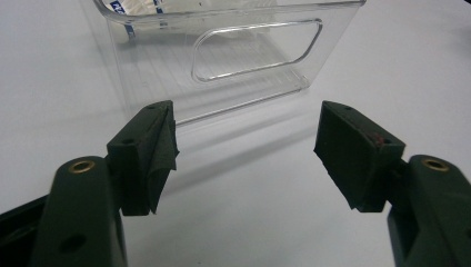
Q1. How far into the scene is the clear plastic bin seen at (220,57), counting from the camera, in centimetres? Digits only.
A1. 21.4

